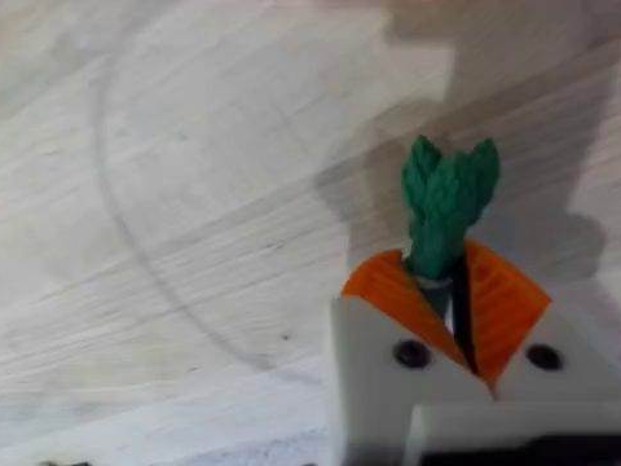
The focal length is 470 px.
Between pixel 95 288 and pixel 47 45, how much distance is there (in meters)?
0.132

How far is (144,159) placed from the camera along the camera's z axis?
0.777ft

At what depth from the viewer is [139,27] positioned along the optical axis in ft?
0.691

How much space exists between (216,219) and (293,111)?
2.71 inches

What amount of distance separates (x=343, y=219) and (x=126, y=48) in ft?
0.415

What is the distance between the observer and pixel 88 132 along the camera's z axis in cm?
23.8

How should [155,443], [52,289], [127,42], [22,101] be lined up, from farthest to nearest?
[155,443], [52,289], [22,101], [127,42]

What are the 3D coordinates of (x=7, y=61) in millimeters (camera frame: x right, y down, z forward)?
(-148, -84, 232)

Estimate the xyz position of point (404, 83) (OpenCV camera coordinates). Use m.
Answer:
(0.039, -0.062, 0.195)

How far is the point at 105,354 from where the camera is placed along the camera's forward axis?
297mm

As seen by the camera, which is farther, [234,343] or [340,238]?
[234,343]

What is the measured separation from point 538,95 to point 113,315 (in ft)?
0.827

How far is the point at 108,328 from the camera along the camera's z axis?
0.946ft

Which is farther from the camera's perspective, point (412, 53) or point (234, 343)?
point (234, 343)

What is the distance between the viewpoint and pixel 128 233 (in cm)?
25.7

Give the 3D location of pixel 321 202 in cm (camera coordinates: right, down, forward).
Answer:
(0.5, -1.4, 22.4)

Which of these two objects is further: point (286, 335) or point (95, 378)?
point (95, 378)

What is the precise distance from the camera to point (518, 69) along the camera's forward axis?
0.183 m

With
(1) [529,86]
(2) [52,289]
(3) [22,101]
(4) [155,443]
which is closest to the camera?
(1) [529,86]

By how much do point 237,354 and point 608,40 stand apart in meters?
0.230

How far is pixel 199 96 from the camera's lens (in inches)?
8.54

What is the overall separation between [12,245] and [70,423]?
0.452 feet

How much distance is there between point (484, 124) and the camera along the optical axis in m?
0.194
